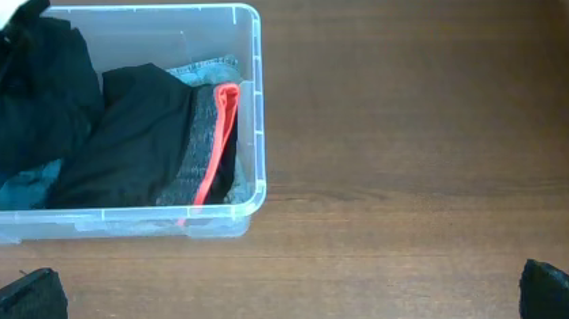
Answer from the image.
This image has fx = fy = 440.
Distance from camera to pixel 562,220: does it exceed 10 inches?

Yes.

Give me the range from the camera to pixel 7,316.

7 centimeters.

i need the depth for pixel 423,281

54 centimeters.

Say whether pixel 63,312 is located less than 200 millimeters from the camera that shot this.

Yes.

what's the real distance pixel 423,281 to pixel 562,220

21 centimeters.

